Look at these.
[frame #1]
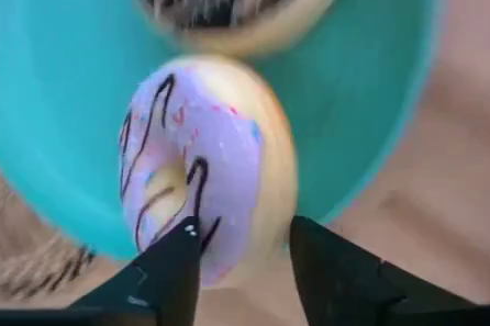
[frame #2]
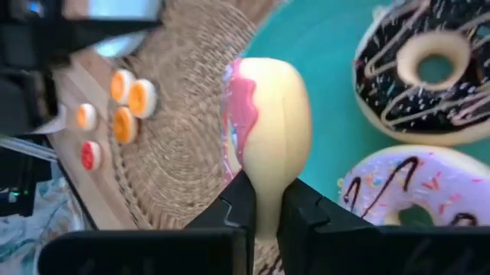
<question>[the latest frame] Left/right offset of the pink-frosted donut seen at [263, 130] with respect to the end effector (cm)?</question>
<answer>Left: 0.4 cm</answer>
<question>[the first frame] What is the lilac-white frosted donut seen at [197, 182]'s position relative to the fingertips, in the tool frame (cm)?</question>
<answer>Left: 1.6 cm, then up: 2.0 cm, then back: 0.6 cm</answer>
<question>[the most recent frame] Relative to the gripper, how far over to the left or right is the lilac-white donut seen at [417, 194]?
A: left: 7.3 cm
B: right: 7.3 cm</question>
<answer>B</answer>
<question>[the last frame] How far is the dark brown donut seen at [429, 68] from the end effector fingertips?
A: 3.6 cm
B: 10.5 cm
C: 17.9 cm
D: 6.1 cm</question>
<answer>B</answer>
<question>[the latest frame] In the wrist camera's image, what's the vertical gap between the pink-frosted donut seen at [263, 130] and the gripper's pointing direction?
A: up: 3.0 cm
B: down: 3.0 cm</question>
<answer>A</answer>
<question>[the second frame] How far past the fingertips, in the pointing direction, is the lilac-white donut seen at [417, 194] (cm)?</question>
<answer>0.6 cm</answer>
